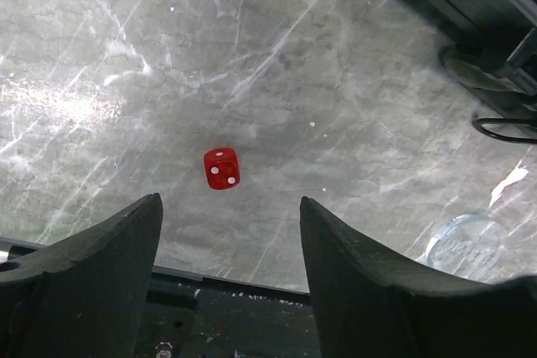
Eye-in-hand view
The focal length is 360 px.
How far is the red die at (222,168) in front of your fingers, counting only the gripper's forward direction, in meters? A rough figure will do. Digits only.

0.04

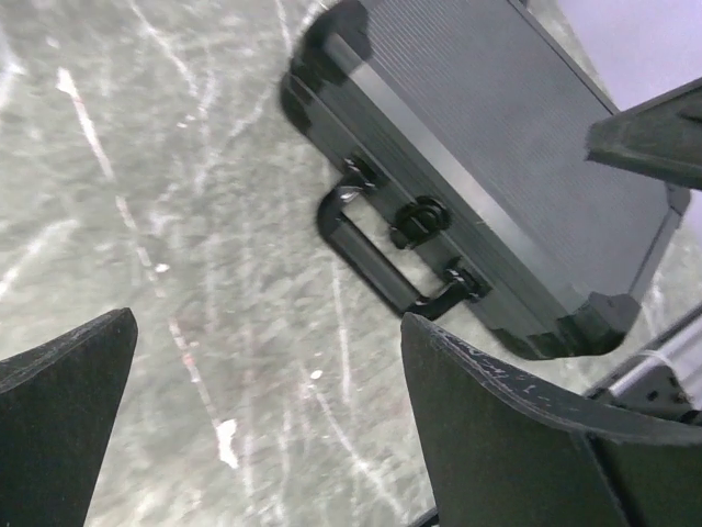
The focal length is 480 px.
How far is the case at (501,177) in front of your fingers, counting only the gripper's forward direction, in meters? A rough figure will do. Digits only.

0.19

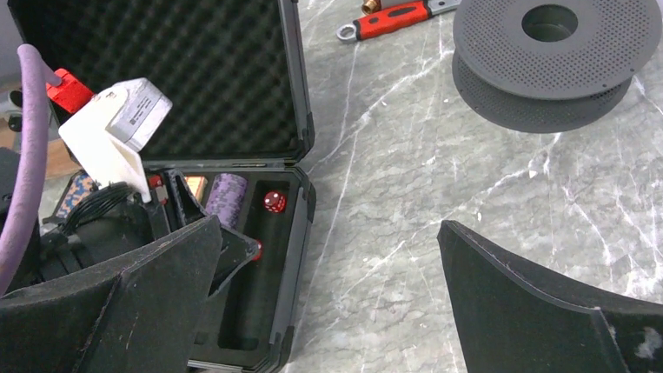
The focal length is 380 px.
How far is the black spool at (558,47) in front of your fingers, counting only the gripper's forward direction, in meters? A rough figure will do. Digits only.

0.27

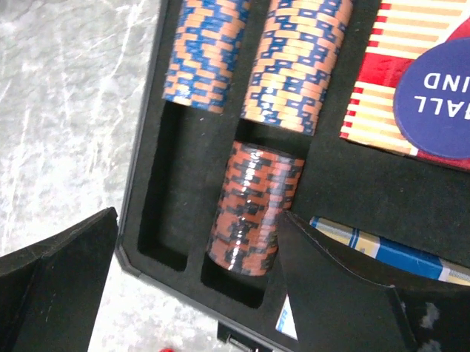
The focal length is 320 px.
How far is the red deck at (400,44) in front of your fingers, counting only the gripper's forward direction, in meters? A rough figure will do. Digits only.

0.05

